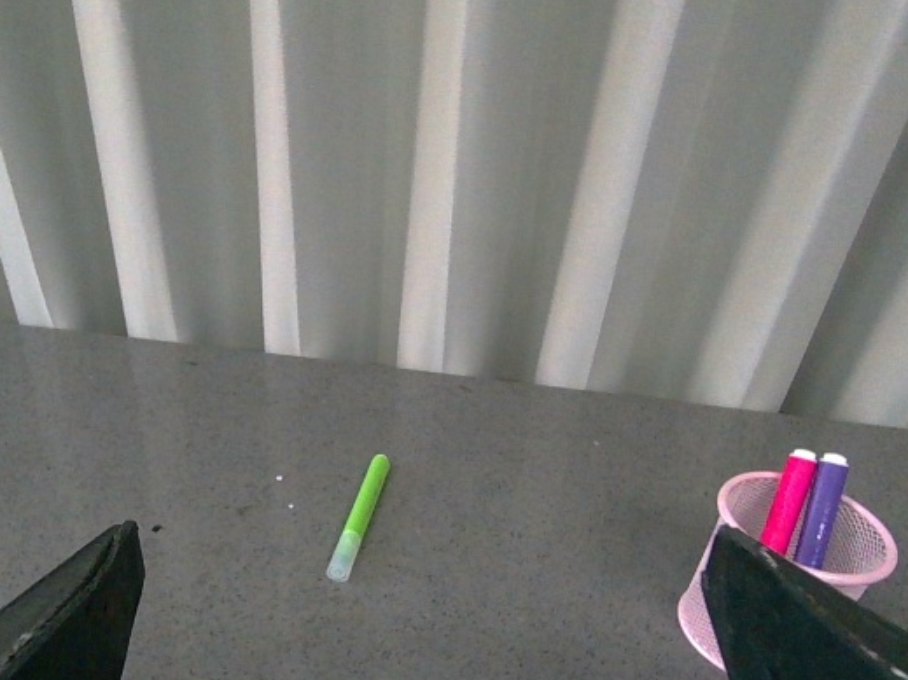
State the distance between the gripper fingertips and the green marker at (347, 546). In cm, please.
39.2 centimetres
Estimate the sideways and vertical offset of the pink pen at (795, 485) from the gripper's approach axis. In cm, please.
23.2 centimetres to the right; 15.6 centimetres down
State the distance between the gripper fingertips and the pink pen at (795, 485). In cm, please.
36.1 centimetres
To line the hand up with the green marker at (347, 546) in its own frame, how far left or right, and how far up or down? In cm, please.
1.3 centimetres to the left; 25.8 centimetres down
